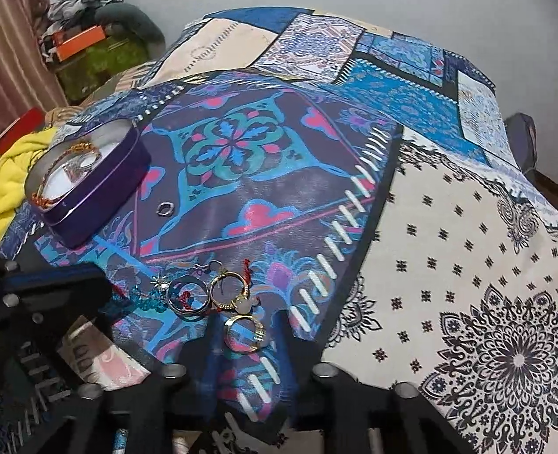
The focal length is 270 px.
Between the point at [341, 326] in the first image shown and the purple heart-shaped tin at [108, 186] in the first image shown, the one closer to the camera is the point at [341, 326] in the first image shown.
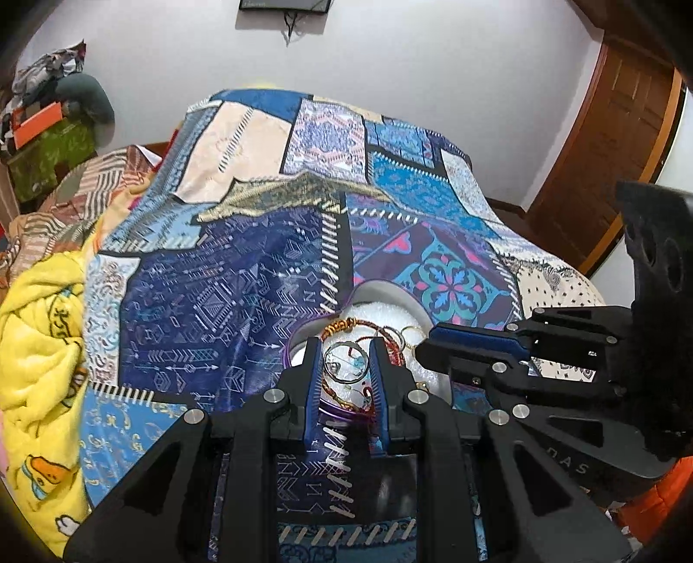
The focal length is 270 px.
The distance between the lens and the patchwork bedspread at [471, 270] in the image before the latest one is 12.9 cm.
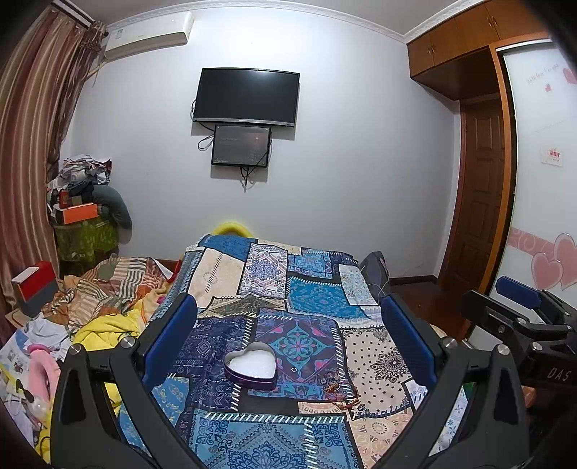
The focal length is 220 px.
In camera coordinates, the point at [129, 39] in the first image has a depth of 113.2 cm.
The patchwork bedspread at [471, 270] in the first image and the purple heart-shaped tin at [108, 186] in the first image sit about 22.4 cm from each other.
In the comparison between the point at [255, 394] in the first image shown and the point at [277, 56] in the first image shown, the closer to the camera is the point at [255, 394] in the first image shown.
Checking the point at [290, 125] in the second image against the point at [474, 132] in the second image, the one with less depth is the point at [290, 125] in the second image.
